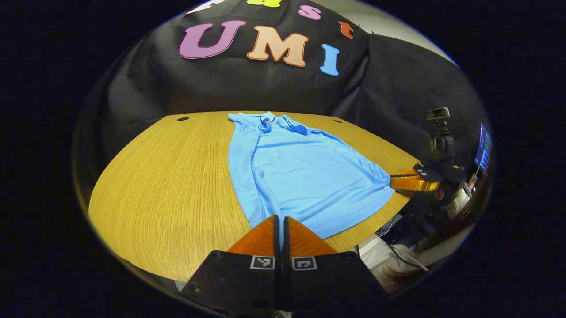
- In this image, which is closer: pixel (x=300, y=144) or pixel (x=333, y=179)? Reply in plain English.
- The nearer to the camera, of pixel (x=300, y=144) and pixel (x=333, y=179), is pixel (x=333, y=179).
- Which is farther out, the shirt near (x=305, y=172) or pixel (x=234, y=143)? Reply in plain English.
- Seen from the camera, of the shirt near (x=305, y=172) and pixel (x=234, y=143) the further one is pixel (x=234, y=143).
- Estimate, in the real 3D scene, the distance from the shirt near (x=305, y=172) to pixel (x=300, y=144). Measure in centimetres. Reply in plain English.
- The actual distance between the shirt near (x=305, y=172) and pixel (x=300, y=144) is close to 13.5 cm.
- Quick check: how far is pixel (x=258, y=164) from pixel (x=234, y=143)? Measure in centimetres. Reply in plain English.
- Pixel (x=258, y=164) and pixel (x=234, y=143) sit about 9.8 cm from each other.
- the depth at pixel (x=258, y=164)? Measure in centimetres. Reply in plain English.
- From the look of it, pixel (x=258, y=164) is 25.8 cm from the camera.
